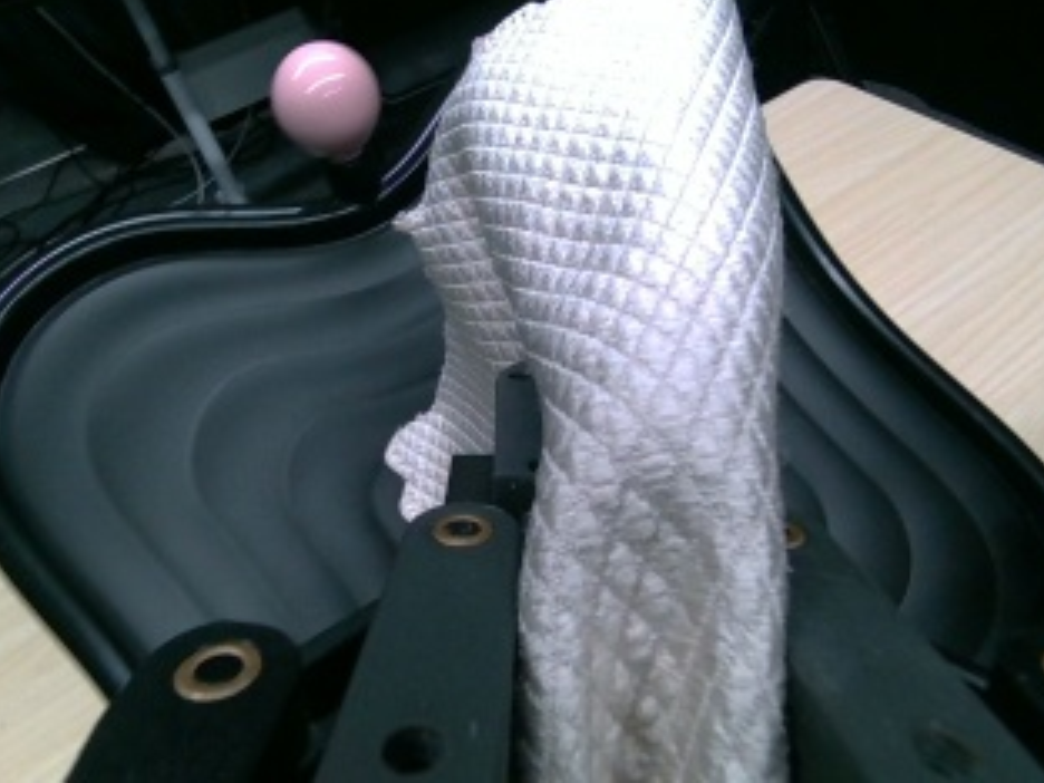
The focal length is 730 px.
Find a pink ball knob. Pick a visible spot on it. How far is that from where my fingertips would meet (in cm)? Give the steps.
Where the fingertips would meet: pixel (576, 430), depth: about 11.4 cm
Pink ball knob: pixel (326, 98), depth: about 20.7 cm
Forward = object depth - fingertip depth = 20.7 - 11.4 = 9.3 cm
Right of the fingertips: about -6.3 cm
Down from the fingertips: about -8.8 cm
Total distance = sqrt(forward^2 + right^2 + down^2) = sqrt(9.3^2 + (-6.3)^2 + (-8.8)^2) = 14.3 cm
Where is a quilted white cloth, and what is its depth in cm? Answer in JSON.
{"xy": [654, 640], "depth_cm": 6.9}
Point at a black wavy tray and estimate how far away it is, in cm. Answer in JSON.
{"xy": [202, 363], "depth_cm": 23.0}
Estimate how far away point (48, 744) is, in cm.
35.9
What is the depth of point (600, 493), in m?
0.07
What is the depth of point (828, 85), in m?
0.63
